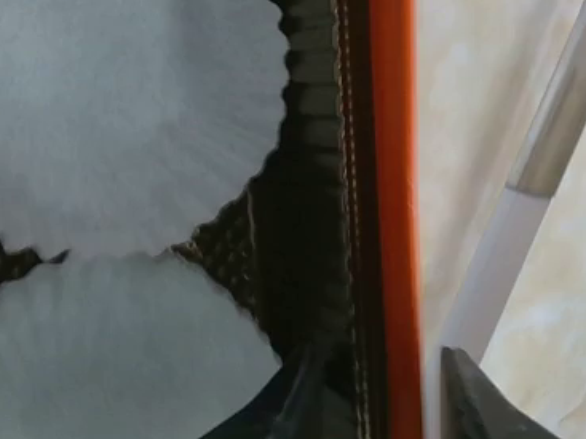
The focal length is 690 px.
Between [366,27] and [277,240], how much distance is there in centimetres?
5.1

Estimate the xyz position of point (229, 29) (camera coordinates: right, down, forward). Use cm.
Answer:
(-1.2, -3.8, 14.6)

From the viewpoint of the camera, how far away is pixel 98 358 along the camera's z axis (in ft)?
0.498

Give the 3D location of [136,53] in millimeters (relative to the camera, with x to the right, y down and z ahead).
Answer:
(-30, -32, 143)

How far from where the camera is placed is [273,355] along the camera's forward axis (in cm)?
16.6

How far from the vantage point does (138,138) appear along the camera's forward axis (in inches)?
5.79

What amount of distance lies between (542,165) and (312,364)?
0.148 metres

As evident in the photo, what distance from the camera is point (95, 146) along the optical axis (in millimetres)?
144

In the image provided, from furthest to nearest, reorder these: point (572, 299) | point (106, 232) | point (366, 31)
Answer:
point (572, 299), point (106, 232), point (366, 31)

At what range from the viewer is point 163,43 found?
0.145m

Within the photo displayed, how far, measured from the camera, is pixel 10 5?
133 millimetres

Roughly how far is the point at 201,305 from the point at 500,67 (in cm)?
12.8

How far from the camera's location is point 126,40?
0.467 feet

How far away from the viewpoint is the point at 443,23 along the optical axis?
208mm

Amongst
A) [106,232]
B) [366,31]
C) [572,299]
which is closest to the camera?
[366,31]

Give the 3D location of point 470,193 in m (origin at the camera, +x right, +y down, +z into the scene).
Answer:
(0.059, -0.008, 0.224)

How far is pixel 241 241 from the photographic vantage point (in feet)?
0.525

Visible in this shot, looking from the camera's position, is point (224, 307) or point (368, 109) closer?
point (368, 109)

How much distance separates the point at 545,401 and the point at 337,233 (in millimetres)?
173

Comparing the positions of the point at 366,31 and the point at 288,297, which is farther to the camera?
the point at 288,297

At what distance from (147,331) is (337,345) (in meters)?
0.044

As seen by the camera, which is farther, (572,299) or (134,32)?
(572,299)

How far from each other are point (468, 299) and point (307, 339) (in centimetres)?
10.0
